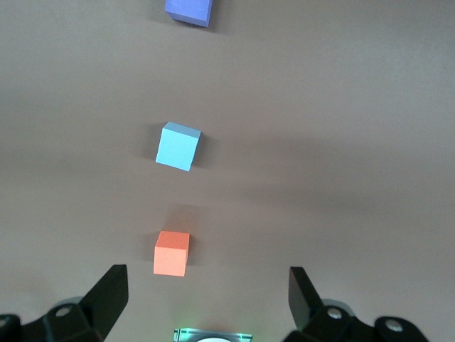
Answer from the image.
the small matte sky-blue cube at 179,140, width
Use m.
Approx. 0.058 m
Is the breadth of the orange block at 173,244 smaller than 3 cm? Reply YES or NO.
NO
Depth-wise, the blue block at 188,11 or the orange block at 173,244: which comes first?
The blue block
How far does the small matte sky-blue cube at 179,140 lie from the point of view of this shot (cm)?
Approx. 44.7 cm
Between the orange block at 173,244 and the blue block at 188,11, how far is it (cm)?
Approx. 40.0 cm
